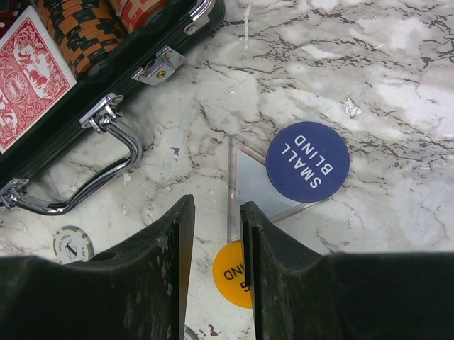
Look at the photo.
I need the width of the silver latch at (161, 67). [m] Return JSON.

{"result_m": 0.014}

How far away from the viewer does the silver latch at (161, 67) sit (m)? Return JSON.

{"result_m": 0.154}

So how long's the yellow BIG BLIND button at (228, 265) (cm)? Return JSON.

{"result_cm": 4.3}

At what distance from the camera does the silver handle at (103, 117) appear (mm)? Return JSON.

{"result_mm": 170}

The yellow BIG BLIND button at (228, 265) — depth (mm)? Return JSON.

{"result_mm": 192}

